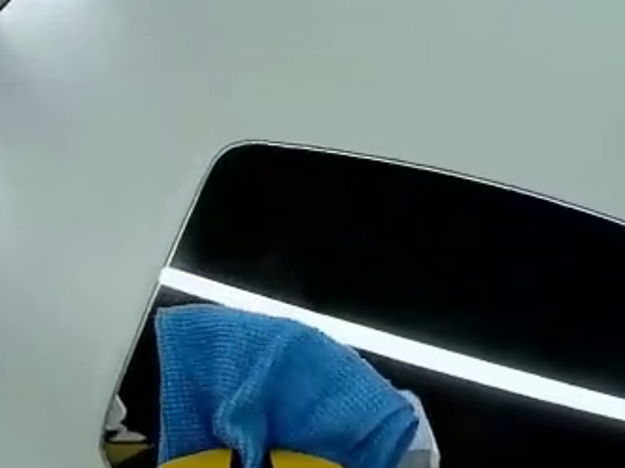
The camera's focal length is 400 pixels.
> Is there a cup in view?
No, there's no cup.
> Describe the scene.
A blue textured cloth lies over a glossy black panel with rounded corners, with yellow gripper tips at the bottom edge of the view. A bright white streak, which looks like a reflected light, runs across the panel. The surrounding surface is plain and greyish-green.
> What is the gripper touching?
It is touching a blue textured cloth.
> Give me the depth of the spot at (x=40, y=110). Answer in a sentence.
The estimated depth of the spot at (x=40, y=110) from the camera is 0.250 m.
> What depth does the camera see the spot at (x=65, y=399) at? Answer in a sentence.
Relative to the camera, the spot at (x=65, y=399) sits at a depth of 0.144 m.
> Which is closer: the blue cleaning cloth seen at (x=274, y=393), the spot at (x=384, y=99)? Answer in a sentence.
The blue cleaning cloth seen at (x=274, y=393) and the spot at (x=384, y=99) differ in depth, and the closer of them is the blue cleaning cloth seen at (x=274, y=393).
